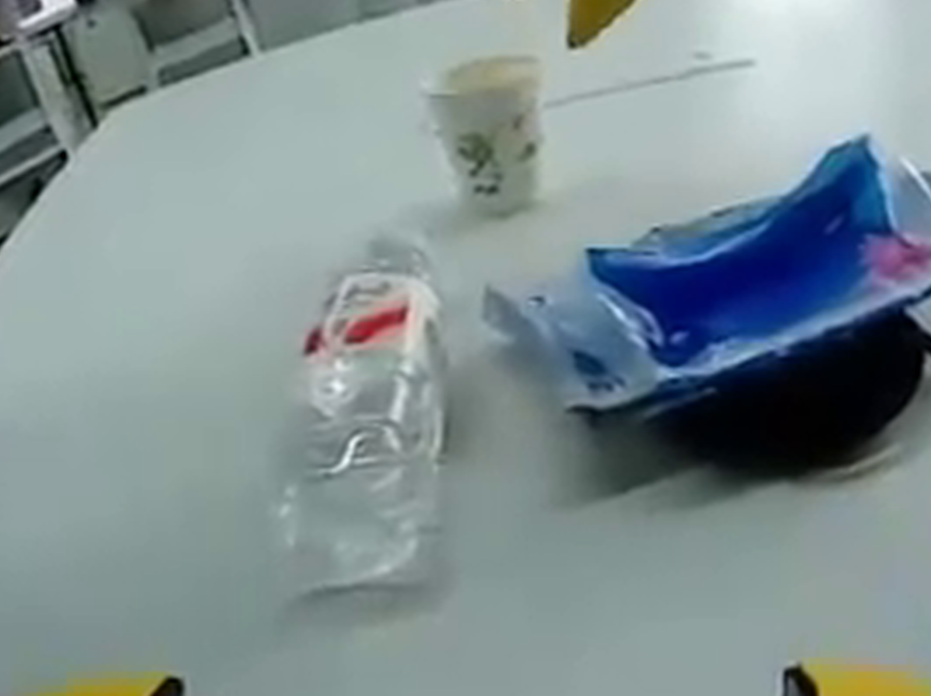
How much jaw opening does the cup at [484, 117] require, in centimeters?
6.0 centimeters
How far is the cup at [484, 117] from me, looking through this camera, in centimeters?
39.3 centimeters
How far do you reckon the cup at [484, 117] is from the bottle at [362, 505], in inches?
9.4 inches
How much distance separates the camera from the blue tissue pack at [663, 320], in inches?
10.2 inches
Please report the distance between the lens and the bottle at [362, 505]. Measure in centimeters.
24.6 centimeters
